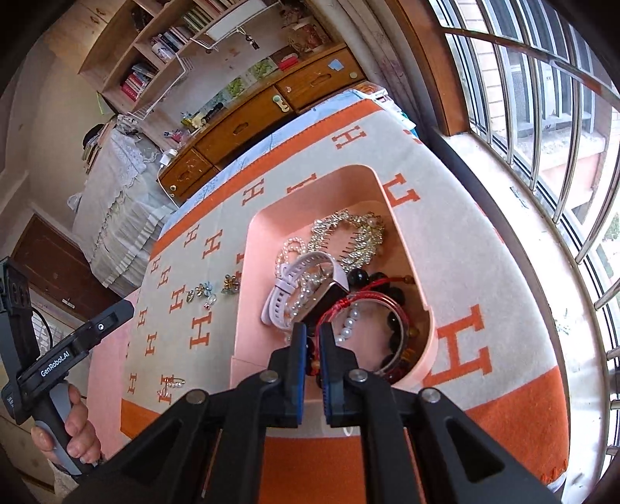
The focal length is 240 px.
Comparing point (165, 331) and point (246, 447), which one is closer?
point (246, 447)

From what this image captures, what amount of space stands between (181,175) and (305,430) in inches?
51.43

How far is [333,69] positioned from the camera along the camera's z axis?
69.6cm

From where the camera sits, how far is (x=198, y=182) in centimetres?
112.7

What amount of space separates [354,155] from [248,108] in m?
0.847

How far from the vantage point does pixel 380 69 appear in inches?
26.47

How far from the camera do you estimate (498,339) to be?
10.7cm

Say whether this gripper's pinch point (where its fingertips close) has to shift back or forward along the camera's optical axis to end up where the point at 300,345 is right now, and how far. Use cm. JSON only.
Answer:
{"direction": "back", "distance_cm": 3.5}

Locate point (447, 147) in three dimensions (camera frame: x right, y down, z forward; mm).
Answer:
(498, -436, 679)

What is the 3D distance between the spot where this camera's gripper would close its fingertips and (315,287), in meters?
0.064

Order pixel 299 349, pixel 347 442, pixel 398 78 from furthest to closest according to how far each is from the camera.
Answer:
pixel 398 78
pixel 347 442
pixel 299 349

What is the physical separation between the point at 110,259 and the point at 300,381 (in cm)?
214.7

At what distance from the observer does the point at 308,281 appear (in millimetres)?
196

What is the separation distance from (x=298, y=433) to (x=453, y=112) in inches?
36.68

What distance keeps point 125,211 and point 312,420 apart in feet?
5.276

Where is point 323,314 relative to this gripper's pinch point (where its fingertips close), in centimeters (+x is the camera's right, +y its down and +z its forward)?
(0.8, -0.5, 2.8)

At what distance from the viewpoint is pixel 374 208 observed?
195 millimetres

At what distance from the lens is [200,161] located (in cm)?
102.3

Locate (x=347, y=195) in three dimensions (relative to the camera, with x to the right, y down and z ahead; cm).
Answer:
(3.5, -6.8, 21.5)

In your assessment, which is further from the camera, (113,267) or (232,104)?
(113,267)

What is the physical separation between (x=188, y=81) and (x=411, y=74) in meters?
1.318

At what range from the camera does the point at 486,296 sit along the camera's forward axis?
4.87 inches

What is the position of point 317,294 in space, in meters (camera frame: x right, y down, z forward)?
(0.005, 0.018, 0.155)

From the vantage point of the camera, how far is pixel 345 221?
8.25 inches

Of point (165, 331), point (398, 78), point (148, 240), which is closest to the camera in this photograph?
point (165, 331)

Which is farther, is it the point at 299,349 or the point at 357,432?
the point at 357,432

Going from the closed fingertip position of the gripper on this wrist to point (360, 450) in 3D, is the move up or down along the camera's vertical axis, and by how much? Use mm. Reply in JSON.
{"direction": "down", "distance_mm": 83}
